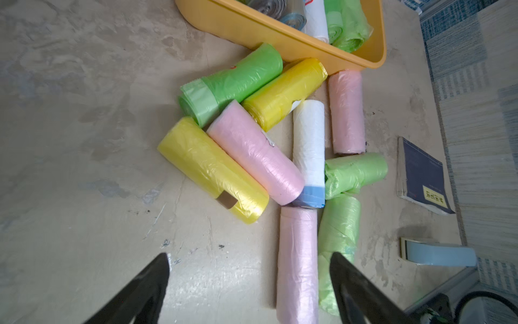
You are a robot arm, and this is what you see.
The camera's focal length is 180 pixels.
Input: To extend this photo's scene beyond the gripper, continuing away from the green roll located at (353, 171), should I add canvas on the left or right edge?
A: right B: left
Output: B: left
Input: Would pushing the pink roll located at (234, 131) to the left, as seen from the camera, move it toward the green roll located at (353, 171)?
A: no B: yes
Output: A: no
